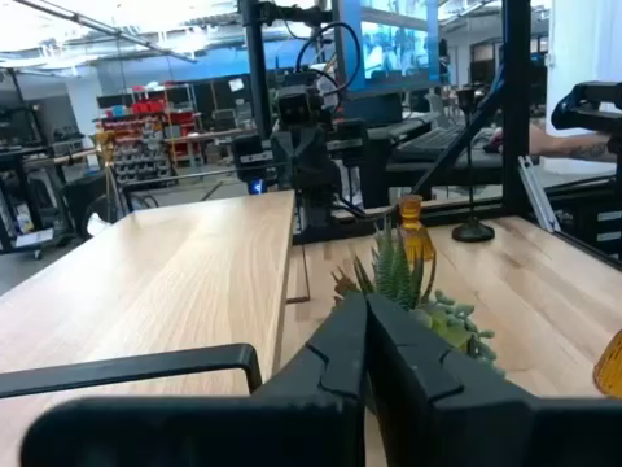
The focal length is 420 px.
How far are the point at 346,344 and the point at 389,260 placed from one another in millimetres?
237

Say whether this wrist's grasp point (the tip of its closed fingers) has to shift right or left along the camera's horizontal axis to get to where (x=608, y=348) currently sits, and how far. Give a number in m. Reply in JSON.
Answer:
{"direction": "right", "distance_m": 0.218}

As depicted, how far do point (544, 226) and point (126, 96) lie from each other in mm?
3980

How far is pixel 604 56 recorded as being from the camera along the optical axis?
3.008m

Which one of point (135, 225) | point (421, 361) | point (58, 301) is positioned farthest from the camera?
point (135, 225)

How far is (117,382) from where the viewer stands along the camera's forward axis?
127 mm

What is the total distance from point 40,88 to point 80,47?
51.3 cm

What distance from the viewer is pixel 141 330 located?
20.6 centimetres

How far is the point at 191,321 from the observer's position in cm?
20.7

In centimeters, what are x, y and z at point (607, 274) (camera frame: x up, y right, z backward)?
(-4.8, 34.8, -47.5)

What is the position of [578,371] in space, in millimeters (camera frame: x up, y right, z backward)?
(-115, 224, -338)

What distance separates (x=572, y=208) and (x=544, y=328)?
1.204 ft

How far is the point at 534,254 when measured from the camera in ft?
1.794

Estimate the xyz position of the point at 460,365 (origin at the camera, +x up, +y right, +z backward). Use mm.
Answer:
(-21, 24, -66)

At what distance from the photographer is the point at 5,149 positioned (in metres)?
3.194

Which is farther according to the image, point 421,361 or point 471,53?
point 471,53

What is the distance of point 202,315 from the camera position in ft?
0.686

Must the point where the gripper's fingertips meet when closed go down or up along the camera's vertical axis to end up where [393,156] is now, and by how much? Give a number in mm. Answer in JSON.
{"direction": "up", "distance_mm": 194}

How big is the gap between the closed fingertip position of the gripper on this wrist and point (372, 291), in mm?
195

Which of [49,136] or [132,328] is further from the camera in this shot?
[49,136]

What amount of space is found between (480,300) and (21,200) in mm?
3846

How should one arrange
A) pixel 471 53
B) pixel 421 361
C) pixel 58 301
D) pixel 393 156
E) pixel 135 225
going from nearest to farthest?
pixel 421 361 < pixel 58 301 < pixel 135 225 < pixel 393 156 < pixel 471 53

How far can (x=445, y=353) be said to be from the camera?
71 millimetres

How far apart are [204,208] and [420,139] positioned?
69.9cm

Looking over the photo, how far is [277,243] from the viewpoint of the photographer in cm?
29.9

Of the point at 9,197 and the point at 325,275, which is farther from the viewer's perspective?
the point at 9,197

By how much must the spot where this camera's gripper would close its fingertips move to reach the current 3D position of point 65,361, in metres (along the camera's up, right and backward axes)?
(-0.036, -0.123, -0.079)
